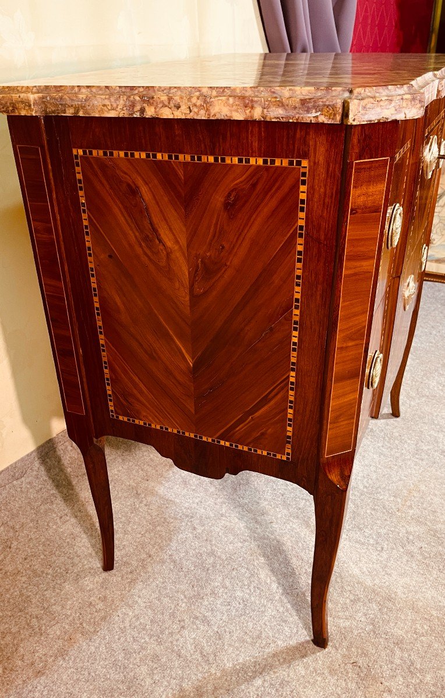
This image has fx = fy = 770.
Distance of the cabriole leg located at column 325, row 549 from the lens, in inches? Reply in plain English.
In this image, the depth of the cabriole leg located at column 325, row 549 is roughly 50.1 inches.

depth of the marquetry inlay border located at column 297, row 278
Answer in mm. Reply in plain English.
In camera coordinates, the marquetry inlay border located at column 297, row 278 has a depth of 1092 millimeters.

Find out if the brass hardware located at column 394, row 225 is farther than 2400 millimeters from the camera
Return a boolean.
False

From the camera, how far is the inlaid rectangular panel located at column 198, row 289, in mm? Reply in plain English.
The estimated depth of the inlaid rectangular panel located at column 198, row 289 from the camera is 1162 millimeters.

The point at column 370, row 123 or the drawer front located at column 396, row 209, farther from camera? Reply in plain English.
Of the point at column 370, row 123 and the drawer front located at column 396, row 209, the one sitting further away is the drawer front located at column 396, row 209.

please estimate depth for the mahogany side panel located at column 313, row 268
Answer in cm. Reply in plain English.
The distance from the camera to the mahogany side panel located at column 313, row 268 is 107.7 centimeters.

